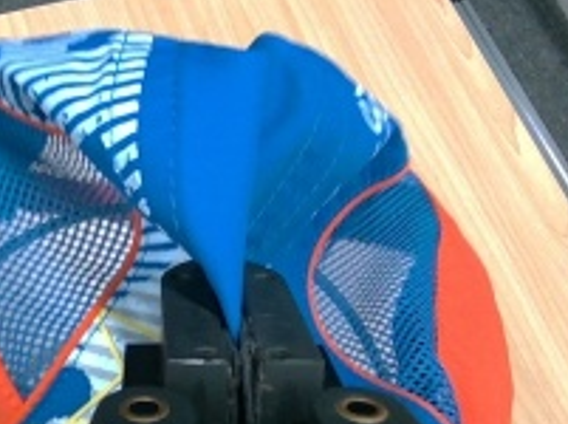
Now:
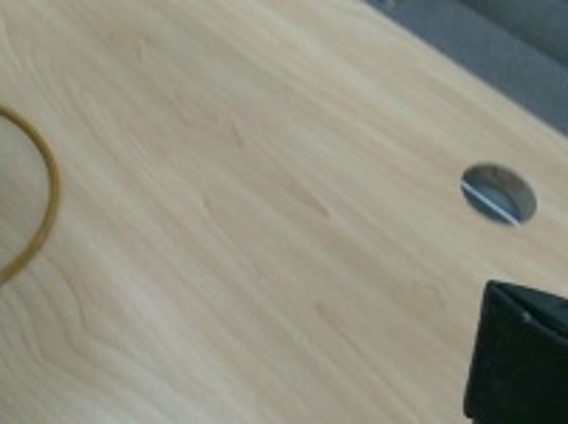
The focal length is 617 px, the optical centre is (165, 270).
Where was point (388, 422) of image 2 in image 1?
out of view
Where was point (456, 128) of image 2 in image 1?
out of view
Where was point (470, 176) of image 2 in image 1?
out of view
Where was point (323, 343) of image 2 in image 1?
out of view
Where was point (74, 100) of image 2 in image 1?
hidden
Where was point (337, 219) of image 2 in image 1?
out of view
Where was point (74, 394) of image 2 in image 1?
out of view
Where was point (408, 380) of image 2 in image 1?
out of view
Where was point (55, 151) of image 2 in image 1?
out of view
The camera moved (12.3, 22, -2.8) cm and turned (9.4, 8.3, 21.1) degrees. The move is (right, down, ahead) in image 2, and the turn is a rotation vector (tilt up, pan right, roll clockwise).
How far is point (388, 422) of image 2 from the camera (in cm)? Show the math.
In image 1: out of view, so can't triangulate
Depth by eye ≈ 31.1 cm
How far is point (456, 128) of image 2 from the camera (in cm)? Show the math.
In image 1: out of view, so can't triangulate
Depth by eye ≈ 42.4 cm
